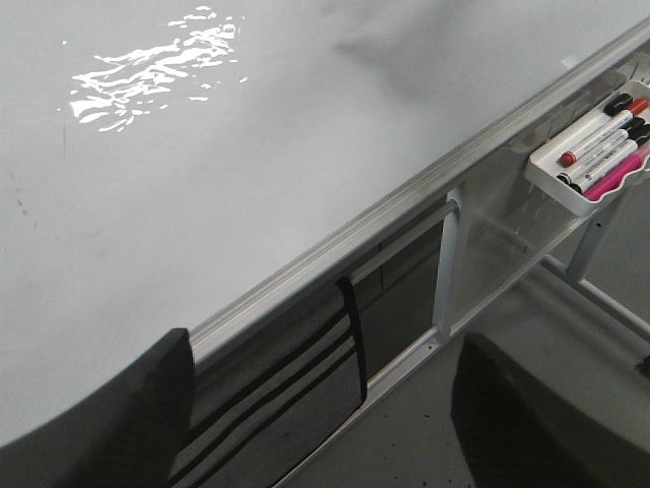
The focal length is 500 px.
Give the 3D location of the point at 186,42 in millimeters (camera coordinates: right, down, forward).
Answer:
(-74, -97, 269)

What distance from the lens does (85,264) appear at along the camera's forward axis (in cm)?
26.3

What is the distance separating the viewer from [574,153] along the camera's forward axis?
546 millimetres

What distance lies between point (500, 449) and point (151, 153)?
23.1cm

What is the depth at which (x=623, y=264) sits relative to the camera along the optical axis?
123.3 centimetres

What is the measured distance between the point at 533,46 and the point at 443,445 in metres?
0.867

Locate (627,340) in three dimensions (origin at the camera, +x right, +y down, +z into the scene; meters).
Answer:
(0.668, 0.258, 1.121)

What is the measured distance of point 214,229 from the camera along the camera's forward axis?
0.292 meters

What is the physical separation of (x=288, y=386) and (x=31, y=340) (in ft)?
0.835

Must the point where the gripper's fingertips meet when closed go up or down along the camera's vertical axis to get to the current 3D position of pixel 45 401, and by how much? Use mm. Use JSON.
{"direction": "down", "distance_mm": 60}

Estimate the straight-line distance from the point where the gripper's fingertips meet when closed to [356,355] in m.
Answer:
0.424

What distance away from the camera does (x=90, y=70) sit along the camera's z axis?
251 mm

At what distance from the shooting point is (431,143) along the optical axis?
35.5cm

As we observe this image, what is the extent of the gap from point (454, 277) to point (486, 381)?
0.511 metres

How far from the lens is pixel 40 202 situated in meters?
0.249

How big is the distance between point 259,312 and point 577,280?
1011 mm

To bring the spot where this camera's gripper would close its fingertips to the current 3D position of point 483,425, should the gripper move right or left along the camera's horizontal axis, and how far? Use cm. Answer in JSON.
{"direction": "right", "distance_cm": 3.1}

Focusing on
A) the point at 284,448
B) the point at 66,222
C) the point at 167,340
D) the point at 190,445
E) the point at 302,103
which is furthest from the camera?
the point at 284,448

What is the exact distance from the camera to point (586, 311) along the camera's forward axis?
3.851 feet

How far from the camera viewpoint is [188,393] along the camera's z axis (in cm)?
10.8

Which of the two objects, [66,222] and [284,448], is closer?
[66,222]

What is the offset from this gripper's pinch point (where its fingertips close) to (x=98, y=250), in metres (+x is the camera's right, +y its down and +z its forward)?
(-0.119, -0.019, 0.148)

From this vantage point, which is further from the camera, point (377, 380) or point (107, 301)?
point (377, 380)

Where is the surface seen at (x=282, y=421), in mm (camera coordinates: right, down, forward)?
(-42, 195, 498)

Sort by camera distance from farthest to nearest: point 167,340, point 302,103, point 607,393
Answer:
point 607,393, point 302,103, point 167,340

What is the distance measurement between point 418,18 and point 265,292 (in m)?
0.204

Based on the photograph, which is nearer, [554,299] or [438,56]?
[438,56]
